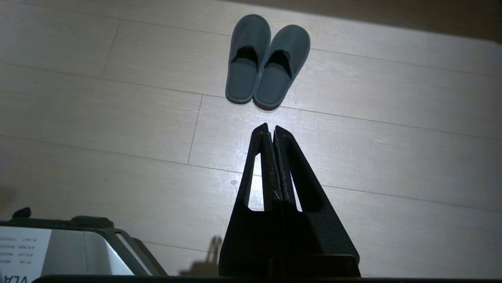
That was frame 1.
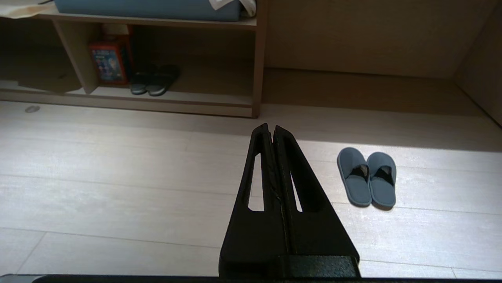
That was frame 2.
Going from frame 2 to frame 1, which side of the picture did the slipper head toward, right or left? Left
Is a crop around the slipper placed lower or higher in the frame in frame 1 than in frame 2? Higher
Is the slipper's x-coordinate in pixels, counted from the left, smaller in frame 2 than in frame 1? No
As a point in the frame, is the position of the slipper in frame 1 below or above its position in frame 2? Above
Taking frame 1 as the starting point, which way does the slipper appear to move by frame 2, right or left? Right
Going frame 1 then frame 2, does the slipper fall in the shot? Yes
